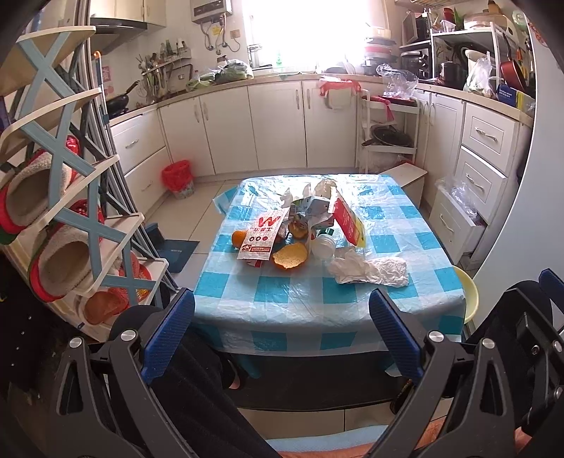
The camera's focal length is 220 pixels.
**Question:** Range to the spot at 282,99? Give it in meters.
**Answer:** The camera is 1.287 meters from the spot at 282,99.

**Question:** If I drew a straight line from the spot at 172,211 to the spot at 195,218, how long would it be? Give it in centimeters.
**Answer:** Somewhere around 25.6 centimeters.

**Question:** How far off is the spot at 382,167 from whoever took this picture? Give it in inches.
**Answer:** Its depth is about 50.9 inches.

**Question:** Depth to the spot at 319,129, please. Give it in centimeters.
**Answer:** I'd estimate 139.6 centimeters.

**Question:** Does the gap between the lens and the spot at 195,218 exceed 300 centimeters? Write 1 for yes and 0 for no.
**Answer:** 0

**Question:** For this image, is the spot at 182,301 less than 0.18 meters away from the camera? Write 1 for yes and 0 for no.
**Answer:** 1

